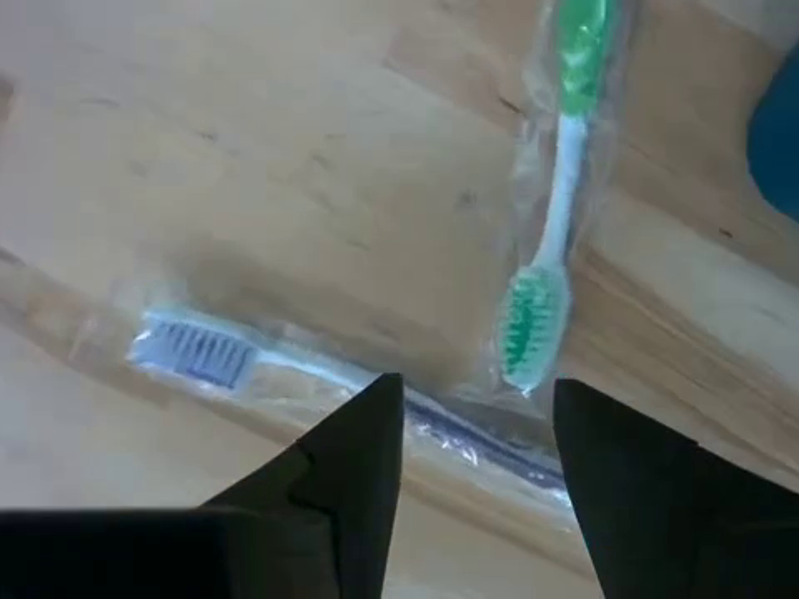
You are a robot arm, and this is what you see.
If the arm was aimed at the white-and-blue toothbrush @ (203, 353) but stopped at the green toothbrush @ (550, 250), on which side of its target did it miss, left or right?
right
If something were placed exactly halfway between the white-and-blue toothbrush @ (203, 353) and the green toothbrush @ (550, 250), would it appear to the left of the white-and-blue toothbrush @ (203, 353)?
no
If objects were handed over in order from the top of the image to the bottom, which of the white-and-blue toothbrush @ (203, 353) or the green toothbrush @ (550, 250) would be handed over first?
the green toothbrush
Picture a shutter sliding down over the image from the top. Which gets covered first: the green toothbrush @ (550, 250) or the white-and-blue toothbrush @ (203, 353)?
the green toothbrush
